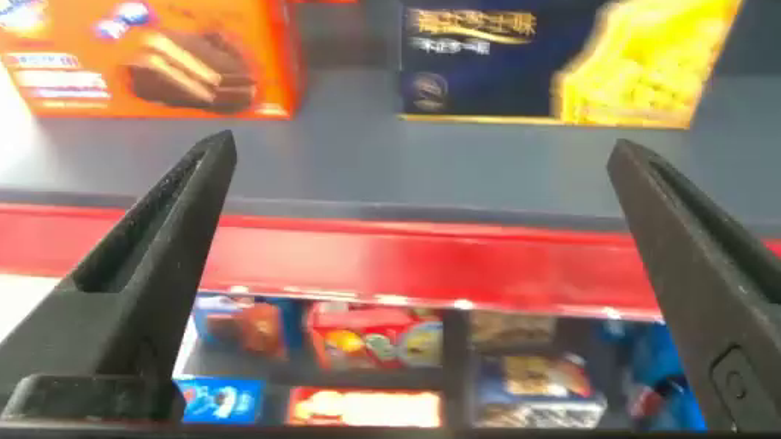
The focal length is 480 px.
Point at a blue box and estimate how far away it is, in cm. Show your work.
Pixel: (583, 18)
Edge pixels: (403, 19), (736, 19)
Span in pixels = 736 − 403 = 333 px
Physical span ≈ 15.8 cm
Distance from the camera = focal length × physical span / span in pixels = 480 × 15.8 / 333 = 22.8 cm
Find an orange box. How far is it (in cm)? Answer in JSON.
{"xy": [134, 28], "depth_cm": 26.0}
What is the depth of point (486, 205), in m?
0.228
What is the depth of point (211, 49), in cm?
26.2
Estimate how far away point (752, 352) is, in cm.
7.3
